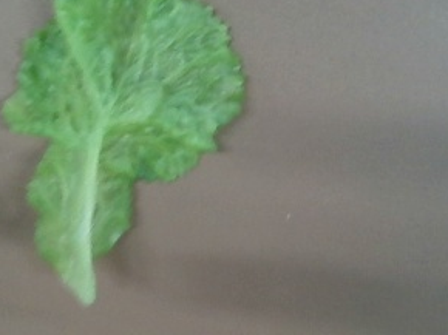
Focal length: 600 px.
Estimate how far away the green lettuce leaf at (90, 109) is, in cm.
32.6
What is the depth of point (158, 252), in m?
0.356
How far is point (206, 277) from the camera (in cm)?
36.0
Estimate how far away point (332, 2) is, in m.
0.315
